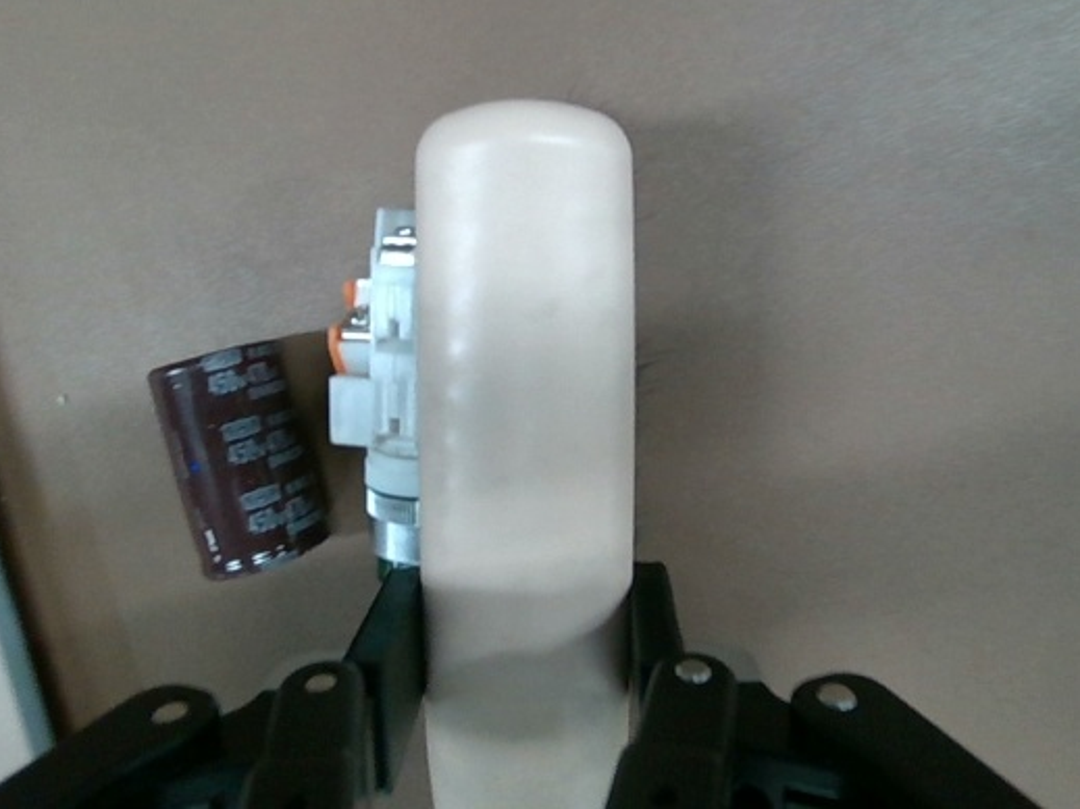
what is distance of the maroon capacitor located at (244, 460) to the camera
It's 179 mm away.
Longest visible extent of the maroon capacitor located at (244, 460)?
Around 50 mm long.
